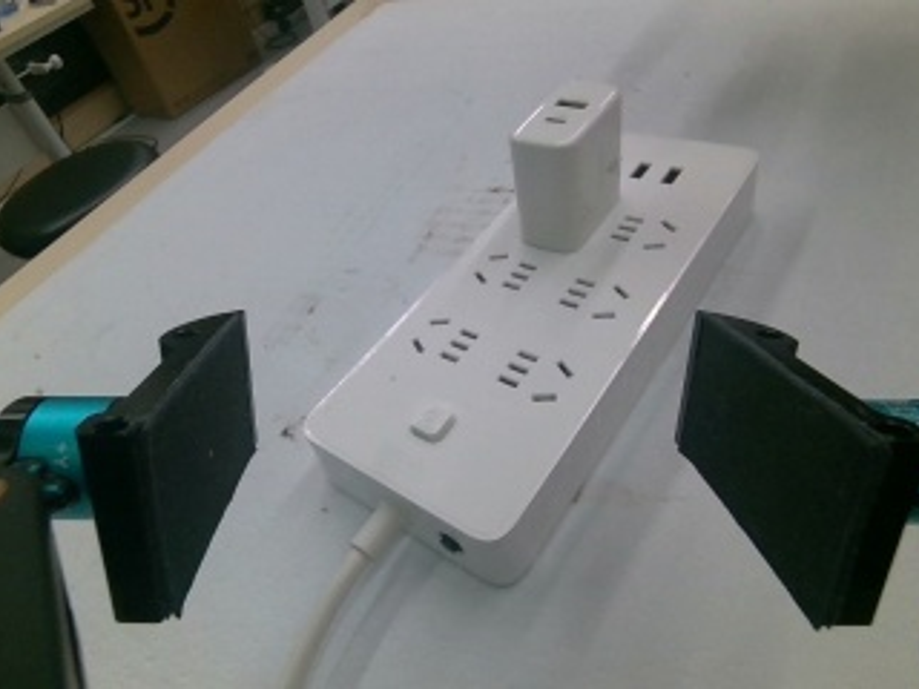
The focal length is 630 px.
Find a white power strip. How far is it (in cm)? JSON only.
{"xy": [463, 429], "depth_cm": 20.4}
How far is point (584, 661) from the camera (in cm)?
17.5
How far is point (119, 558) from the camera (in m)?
0.073
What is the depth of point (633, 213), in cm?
26.0
